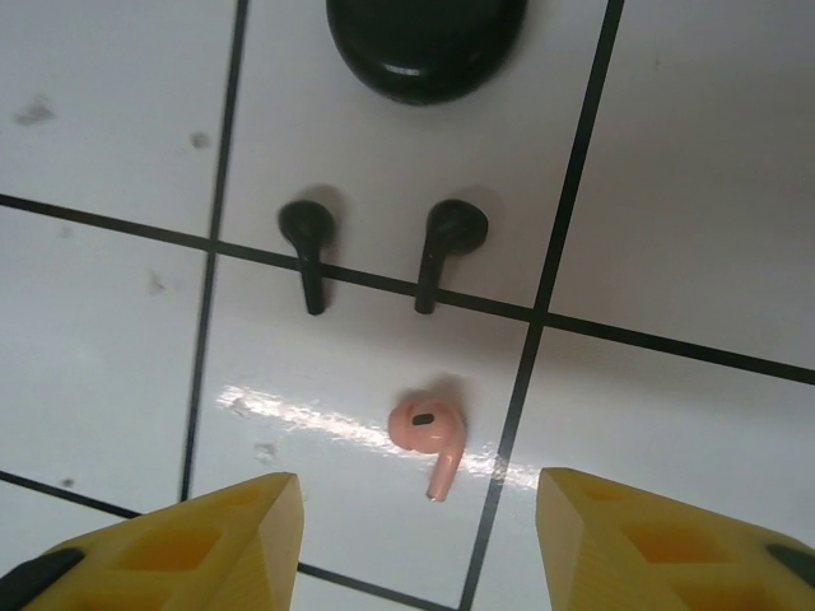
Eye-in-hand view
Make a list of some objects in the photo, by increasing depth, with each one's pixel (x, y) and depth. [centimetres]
black wireless earbud: [455, 227], 13.1 cm
black wireless earbud: [308, 227], 13.9 cm
pink wireless earbud: [420, 425], 14.0 cm

